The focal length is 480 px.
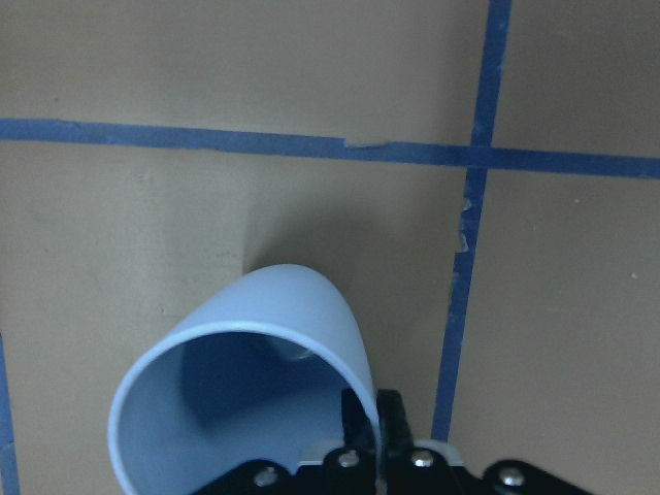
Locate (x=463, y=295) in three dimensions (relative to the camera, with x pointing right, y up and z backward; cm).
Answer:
(6.9, -2.6, -25.4)

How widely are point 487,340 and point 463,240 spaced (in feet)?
0.191

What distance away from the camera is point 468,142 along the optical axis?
0.236m

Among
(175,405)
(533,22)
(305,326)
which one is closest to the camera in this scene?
(305,326)

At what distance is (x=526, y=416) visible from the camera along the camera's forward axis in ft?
0.889

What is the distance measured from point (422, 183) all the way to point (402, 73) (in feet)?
0.176

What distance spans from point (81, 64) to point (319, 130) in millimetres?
118

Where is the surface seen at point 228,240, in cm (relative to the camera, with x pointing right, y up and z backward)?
(-5.5, 0.3, -24.8)

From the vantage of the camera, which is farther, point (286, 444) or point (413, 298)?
point (413, 298)

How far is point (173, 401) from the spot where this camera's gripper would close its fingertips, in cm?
7.0

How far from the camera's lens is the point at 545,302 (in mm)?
255

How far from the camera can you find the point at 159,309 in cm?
25.7

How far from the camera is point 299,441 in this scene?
0.624 feet

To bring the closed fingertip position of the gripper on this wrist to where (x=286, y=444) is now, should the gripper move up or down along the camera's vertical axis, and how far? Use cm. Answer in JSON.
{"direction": "down", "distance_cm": 2.0}

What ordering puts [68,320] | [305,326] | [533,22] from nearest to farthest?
[305,326], [533,22], [68,320]

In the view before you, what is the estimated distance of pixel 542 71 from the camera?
0.228 meters

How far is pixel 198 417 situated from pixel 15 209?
0.504ft

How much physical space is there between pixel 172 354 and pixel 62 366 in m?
0.136

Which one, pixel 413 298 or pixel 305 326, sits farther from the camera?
pixel 413 298

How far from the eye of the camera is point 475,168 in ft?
0.784

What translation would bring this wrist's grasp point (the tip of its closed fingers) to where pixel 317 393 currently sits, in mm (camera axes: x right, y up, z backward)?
(-20, -8, -55)

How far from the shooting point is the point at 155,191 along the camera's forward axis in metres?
0.242

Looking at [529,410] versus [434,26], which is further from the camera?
[529,410]

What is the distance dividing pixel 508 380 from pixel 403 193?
0.121 m

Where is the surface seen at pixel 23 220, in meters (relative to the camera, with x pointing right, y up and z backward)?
(-0.161, 0.014, -0.246)

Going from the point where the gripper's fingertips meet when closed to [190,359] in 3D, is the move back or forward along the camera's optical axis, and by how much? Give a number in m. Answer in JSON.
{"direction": "forward", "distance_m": 0.027}

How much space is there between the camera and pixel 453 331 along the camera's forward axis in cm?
25.9
